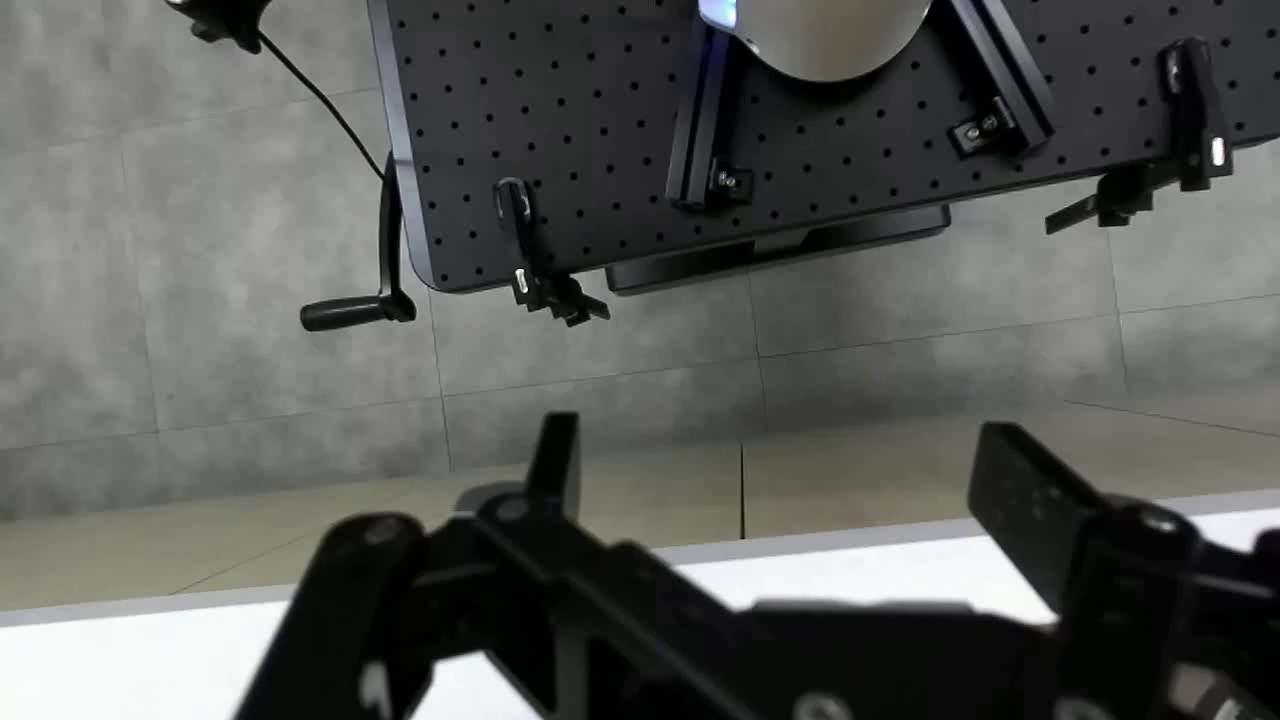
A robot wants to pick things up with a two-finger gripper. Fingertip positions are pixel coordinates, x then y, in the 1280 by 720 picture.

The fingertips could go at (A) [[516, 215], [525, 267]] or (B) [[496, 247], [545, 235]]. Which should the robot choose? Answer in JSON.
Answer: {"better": "B", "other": "too_narrow"}

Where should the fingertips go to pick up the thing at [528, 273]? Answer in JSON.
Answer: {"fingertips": [[500, 248], [542, 238]]}

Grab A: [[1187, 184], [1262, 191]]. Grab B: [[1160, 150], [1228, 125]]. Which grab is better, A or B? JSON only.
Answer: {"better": "B", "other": "slips"}

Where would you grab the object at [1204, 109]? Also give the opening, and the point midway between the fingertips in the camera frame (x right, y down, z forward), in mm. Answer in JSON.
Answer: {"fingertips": [[1156, 124], [1223, 103]], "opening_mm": 45, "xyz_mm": [390, -179, 526]}

